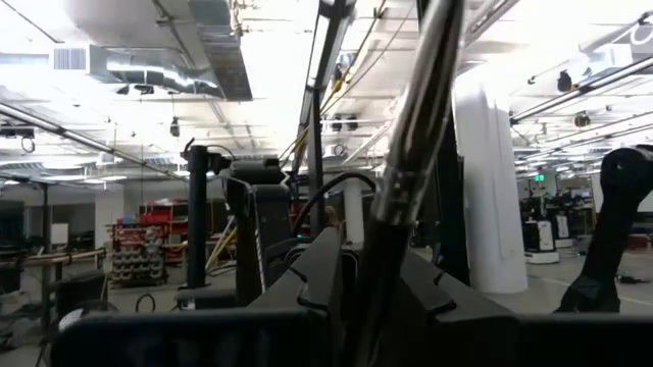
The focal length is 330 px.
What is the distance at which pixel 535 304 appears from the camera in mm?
3275

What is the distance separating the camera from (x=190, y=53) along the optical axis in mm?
3453

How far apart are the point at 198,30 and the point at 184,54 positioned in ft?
1.983

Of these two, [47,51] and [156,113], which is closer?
[47,51]

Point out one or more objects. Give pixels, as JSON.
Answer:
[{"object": "silvery ferrule", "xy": [404, 188]}, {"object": "thin makeup brush", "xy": [408, 153]}]

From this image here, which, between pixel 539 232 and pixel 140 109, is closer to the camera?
pixel 140 109

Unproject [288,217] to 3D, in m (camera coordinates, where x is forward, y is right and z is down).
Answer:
(0.371, -0.046, 0.035)

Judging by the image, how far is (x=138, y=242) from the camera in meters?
4.751

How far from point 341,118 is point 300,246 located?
16.581 feet

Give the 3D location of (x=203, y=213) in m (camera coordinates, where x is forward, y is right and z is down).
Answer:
(0.916, -0.350, 0.075)

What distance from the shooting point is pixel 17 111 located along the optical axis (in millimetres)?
3932

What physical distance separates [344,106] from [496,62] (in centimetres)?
206.9

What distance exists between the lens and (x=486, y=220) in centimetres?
373.9

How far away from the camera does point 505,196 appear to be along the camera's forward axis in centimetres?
372.3

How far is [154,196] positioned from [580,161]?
663.4cm

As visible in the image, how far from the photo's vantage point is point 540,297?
3467 mm

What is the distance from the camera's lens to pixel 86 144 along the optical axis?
4648 mm

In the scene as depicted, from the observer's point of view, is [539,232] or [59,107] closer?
[59,107]
